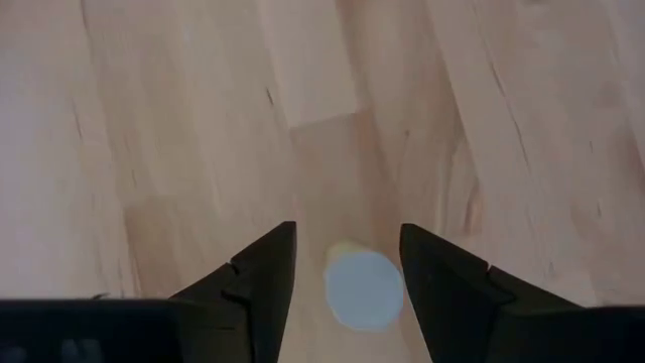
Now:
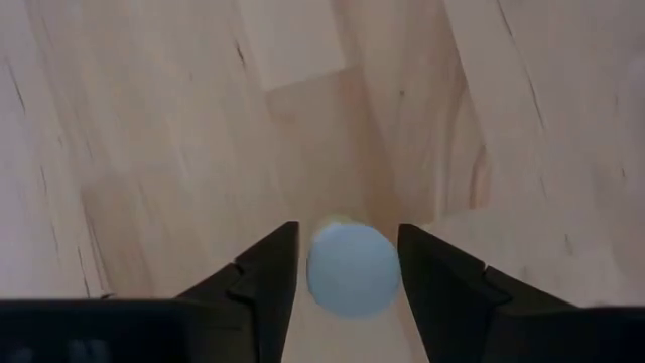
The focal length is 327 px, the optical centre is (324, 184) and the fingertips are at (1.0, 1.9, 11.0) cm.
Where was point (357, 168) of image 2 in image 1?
[366, 200]
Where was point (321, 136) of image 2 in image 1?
[336, 170]
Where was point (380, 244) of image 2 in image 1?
[385, 266]
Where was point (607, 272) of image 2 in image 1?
[586, 295]
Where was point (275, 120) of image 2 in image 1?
[297, 155]
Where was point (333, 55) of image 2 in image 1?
[348, 100]
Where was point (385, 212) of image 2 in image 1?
[389, 238]
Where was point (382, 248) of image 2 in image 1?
[387, 270]
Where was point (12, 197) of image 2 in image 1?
[65, 215]
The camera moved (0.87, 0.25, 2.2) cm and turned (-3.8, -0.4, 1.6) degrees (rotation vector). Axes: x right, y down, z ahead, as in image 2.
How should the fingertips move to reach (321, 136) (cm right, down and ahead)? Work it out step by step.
Match in image 1: (336, 170)
Lens distortion: small, but the parallax is too slight for a reliable depth
Estimated depth: about 15.2 cm
Right of the camera = (x - centre x) * depth / focal length = (321 - 324) * 15.2 / 327 = -0.1 cm
Down from the camera = (y - centre y) * depth / focal length = (136 - 184) * 15.2 / 327 = -2.2 cm
From the fingertips = (right, down, depth) - fingertips = (-0.1, -2.2, 15.2) - (1.0, 1.9, 11.0) = (-1.1, -4.1, 4.2) cm
Between the fingers? no
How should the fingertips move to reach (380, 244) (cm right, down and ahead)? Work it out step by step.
Match in image 1: (385, 266)
Lens distortion: small
With the camera's turn undone = (385, 266) rotated by (3.8, 0.4, -1.6) degrees = (388, 242)
Disparity in x = 388 - 380 = 8 px, too small to triangulate
Estimated depth: about 9.0 cm
Right of the camera = (x - centre x) * depth / focal length = (380 - 324) * 9.0 / 327 = 1.5 cm
Down from the camera = (y - centre y) * depth / focal length = (244 - 184) * 9.0 / 327 = 1.7 cm
From the fingertips = (right, down, depth) - fingertips = (1.5, 1.7, 9.0) - (1.0, 1.9, 11.0) = (0.5, -0.2, -2.0) cm
Between the fingers? yes
